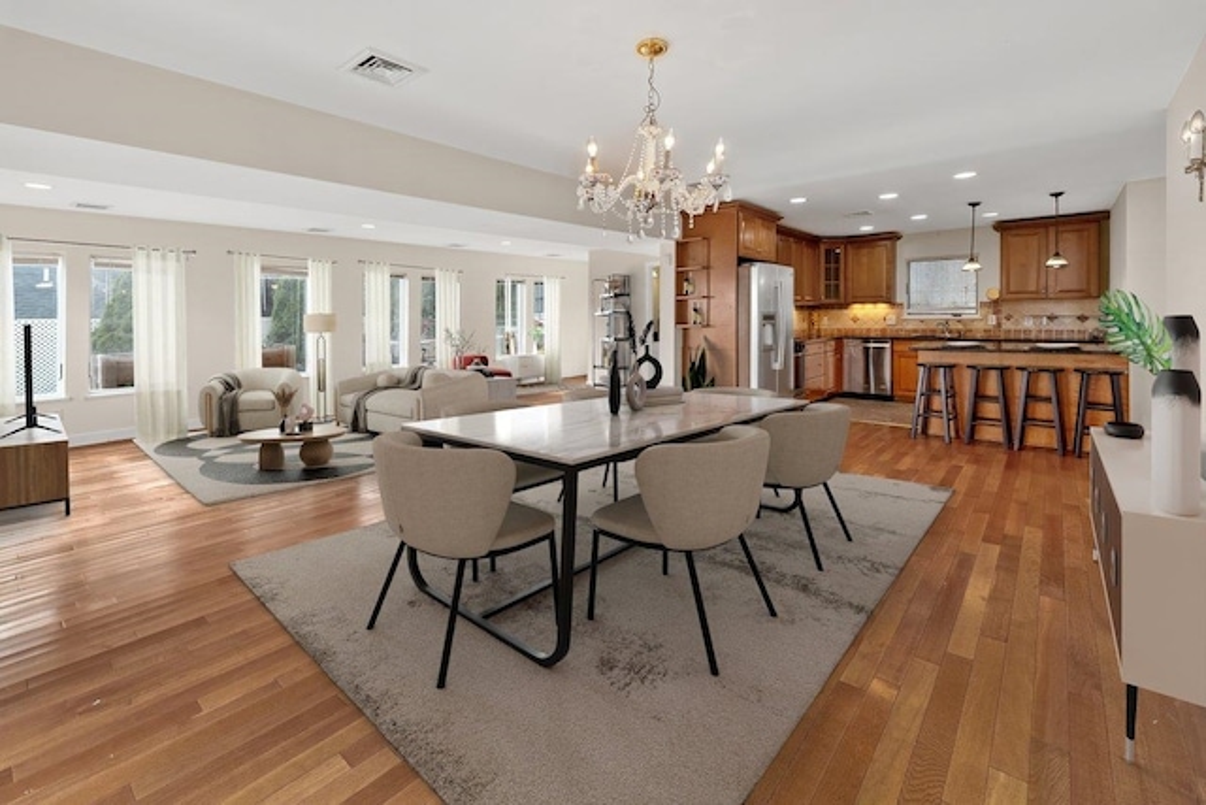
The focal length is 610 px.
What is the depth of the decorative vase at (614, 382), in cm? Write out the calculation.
Edges: (614, 348), (614, 416)
Actual span ≈ 35.4 cm
Apparent span = 416 - 348 = 68 px
Depth = focal length * actual span / apparent span = 610 * 35.4 / 68 = 317.6 cm
